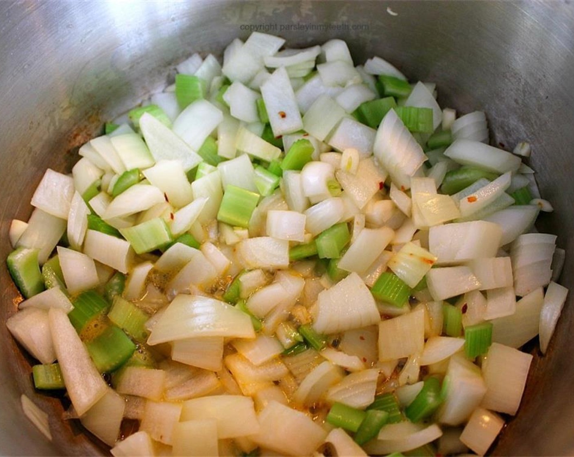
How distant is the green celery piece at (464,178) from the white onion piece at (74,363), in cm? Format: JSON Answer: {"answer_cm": 17.3}
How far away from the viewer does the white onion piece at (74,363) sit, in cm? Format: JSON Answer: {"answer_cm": 32.0}
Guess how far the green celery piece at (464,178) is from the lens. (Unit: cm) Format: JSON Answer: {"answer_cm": 36.0}
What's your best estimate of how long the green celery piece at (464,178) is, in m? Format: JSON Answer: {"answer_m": 0.024}
